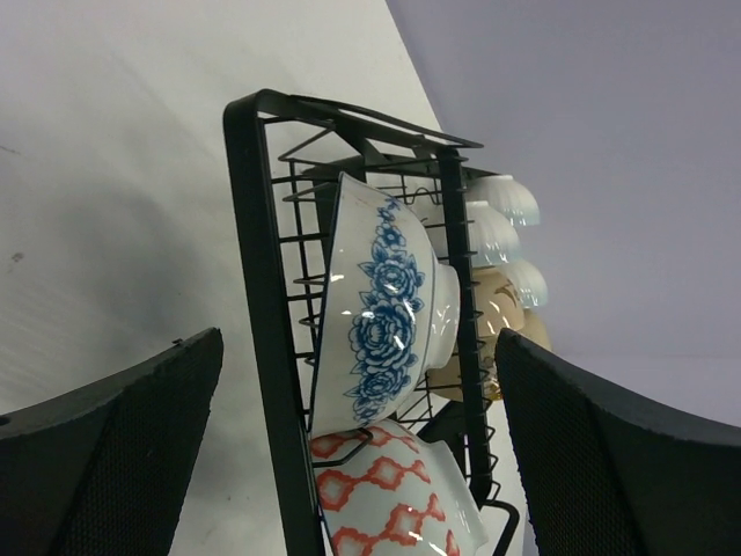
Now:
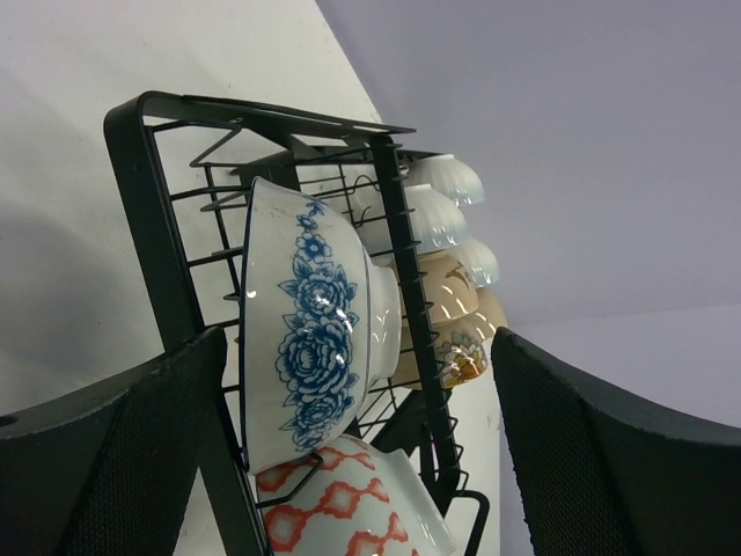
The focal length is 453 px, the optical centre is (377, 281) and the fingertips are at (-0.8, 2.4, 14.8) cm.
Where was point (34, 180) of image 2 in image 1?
[143, 162]
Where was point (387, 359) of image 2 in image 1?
[442, 350]
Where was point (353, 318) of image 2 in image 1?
[419, 303]
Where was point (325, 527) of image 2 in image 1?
[371, 495]
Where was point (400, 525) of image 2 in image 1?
[438, 505]
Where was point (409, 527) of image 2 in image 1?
[447, 510]
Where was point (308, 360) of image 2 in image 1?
[377, 335]
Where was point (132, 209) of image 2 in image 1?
[238, 188]
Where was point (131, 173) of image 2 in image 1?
[242, 157]
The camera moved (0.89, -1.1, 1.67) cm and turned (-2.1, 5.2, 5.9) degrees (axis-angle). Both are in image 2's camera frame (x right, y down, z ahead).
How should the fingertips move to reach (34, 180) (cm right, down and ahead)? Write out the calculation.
Match in image 1: (143, 162)
Lens distortion: small
With the camera's turn undone = (143, 162) rotated by (2.1, -5.2, -5.9) degrees = (73, 166)
Disparity in x = 73 − 34 = 39 px
Pixels from centre = 73 − 377 = -304 px
Depth = (focal length × move right − pixels from centre × move ahead) / disparity = (453 × 0.89 − (-304) × 1.67) / 39 = (403.17 − (-507.68)) / 39 = 910.85 / 39 = 23.4 cm
Right of the camera ≈ -18.0 cm
Down from the camera ≈ -5.3 cm
From the fingertips = (right, down, depth) − fingertips = (-18.0, -5.3, 23.4) − (-0.8, 2.4, 14.8) = (-17.2, -7.7, 8.6) cm
Would closing now pinch that exact spot? no
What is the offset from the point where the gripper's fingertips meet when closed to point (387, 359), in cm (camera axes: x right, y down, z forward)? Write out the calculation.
Match in image 1: (442, 350)
Lens distortion: small
With the camera's turn undone = (442, 350) rotated by (2.1, -5.2, -5.9) degrees = (406, 328)
Disparity in y = 328 − 359 = -31 px
Pixels from centre = 328 − 281 = 47 px
Depth = (focal length × move down − pixels from centre × move ahead) / disparity = (453 × (-1.1) − 47 × 1.67) / (-31) = (-498.3 − 78.49) / (-31) = -576.79 / (-31) = 18.6 cm
Right of the camera = (x − centre x) × depth / focal length = (387 − 377) × 18.6 / 453 = 0.4 cm
Down from the camera = (y − centre y) × depth / focal length = (359 − 281) × 18.6 / 453 = 3.2 cm
From the fingertips = (right, down, depth) − fingertips = (0.4, 3.2, 18.6) − (-0.8, 2.4, 14.8) = (1.2, 0.8, 3.8) cm
Would closing now pinch that exact spot? no
